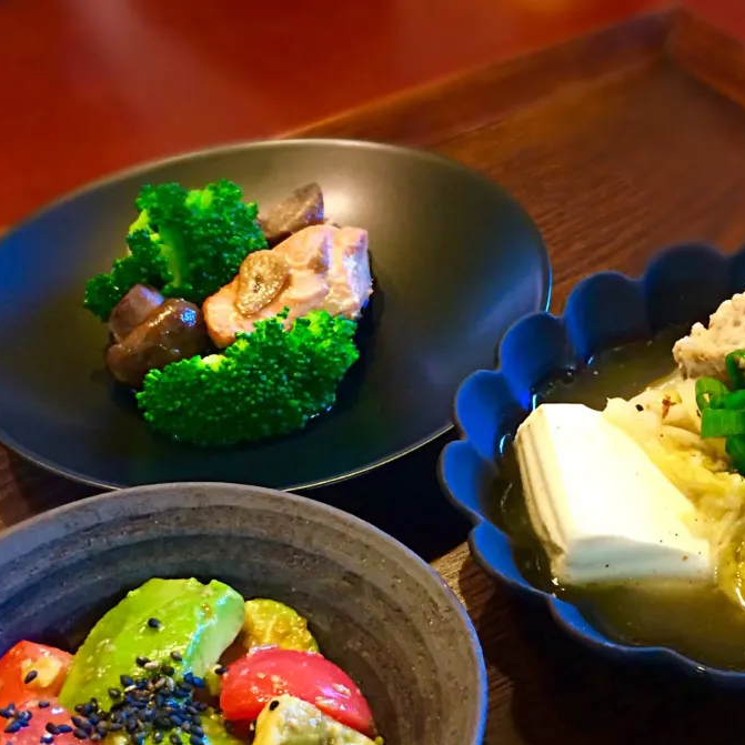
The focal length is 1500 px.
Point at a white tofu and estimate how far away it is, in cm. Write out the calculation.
Position in the image: (604, 503)
Edge pixels: (524, 423), (708, 581)
Size in pixels = √((708 − 524)² + (581 − 423)²) = 243 px
True size ≈ 6.0 cm
Distance from the camera = focal length × true size / size in pixels = 1500 × 6.0 / 243 = 37.0 cm
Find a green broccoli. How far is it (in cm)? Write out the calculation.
Position in the image: (253, 382)
Edge pixels: (147, 420), (355, 346)
Size in pixels = √((355 − 147)² + (420 − 346)²) = 221 px
True size ≈ 6.2 cm
Distance from the camera = focal length × true size / size in pixels = 1500 × 6.2 / 221 = 42.1 cm
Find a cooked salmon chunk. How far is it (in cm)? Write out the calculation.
Position in the image: (295, 282)
Edge pixels: (204, 320), (366, 251)
Size in pixels = √((366 − 204)² + (320 − 251)²) = 176 px
True size ≈ 5.3 cm
Distance from the camera = focal length × true size / size in pixels = 1500 × 5.3 / 176 = 45.2 cm
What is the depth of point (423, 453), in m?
0.40
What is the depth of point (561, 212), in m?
0.50
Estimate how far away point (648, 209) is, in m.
0.50
